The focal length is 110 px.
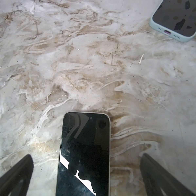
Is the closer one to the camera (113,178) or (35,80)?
(113,178)

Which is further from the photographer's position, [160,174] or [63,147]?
[63,147]

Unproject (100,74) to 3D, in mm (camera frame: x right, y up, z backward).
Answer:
(3, 38, -188)

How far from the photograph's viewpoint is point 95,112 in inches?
6.41

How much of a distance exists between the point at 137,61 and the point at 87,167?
170 millimetres

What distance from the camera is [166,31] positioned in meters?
0.196

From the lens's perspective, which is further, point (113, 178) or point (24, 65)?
point (24, 65)

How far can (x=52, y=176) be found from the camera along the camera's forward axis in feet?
0.503

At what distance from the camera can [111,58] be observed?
0.194 metres

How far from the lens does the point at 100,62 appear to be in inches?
7.59

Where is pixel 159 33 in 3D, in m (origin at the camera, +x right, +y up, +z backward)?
(0.107, 0.105, -0.203)

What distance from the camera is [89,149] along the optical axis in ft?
0.501

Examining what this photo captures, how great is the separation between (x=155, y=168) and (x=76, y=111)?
12.3cm

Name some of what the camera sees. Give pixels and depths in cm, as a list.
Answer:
- pale-blue-cased phone [178,18]: 19.7 cm

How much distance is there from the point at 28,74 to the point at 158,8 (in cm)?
25.5

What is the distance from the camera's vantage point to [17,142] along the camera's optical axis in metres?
0.163

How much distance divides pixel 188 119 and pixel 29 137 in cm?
23.6

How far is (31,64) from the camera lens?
19.5cm
